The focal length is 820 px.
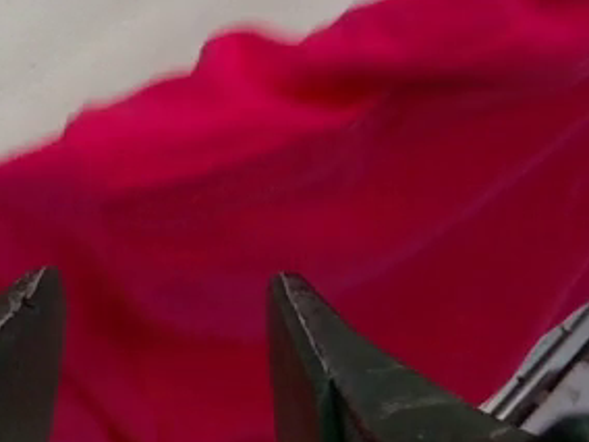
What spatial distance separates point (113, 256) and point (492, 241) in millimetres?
112

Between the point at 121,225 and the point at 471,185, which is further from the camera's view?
the point at 471,185

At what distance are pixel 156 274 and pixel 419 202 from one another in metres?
0.062

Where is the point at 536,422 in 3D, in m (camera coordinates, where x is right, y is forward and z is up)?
(0.134, 0.479, -0.113)

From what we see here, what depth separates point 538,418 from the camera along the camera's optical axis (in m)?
0.480

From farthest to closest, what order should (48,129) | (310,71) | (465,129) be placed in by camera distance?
(48,129), (465,129), (310,71)

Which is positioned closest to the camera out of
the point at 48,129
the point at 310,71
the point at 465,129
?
the point at 310,71

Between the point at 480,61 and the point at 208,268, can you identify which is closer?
the point at 480,61

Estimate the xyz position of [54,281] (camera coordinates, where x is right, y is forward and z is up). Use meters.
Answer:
(-0.044, 0.144, -0.011)

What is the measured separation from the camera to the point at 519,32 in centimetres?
15.9

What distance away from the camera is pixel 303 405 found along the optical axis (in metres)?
0.105

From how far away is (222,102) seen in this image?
0.156 metres

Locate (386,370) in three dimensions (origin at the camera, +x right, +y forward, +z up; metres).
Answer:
(0.011, 0.098, -0.017)

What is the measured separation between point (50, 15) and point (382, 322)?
31.4cm

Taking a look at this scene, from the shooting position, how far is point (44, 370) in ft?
0.436

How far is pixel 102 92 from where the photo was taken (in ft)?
1.526

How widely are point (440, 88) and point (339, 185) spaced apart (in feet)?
0.099

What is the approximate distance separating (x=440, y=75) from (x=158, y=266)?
0.071m

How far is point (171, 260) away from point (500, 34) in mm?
81

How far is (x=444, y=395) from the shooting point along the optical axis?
91 mm

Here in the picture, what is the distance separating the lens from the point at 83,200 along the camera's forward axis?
0.156 m

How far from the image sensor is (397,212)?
0.190 meters
